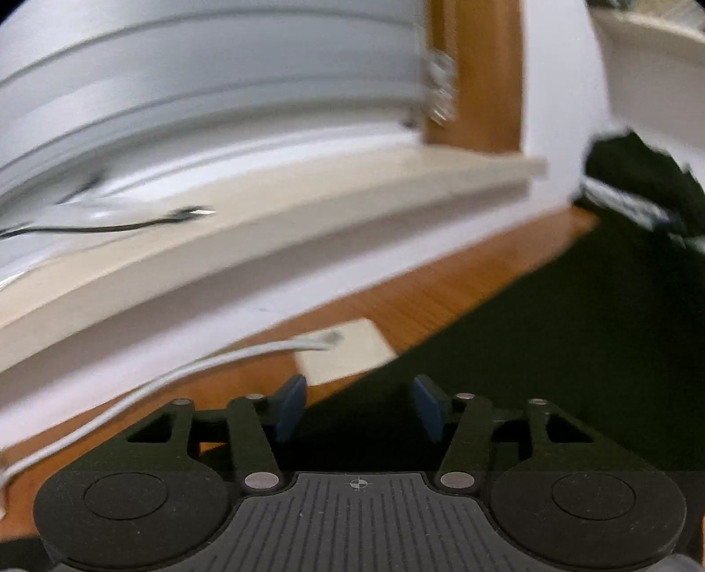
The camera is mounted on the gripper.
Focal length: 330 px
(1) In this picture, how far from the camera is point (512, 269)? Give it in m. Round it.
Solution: 0.35
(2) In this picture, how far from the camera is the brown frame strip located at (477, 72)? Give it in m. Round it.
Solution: 0.31
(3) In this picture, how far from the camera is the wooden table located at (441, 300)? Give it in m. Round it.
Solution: 0.30
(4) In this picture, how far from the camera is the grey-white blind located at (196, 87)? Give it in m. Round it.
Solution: 0.23
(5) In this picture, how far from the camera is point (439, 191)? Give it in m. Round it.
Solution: 0.28
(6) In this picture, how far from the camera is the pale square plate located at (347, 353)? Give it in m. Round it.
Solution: 0.25
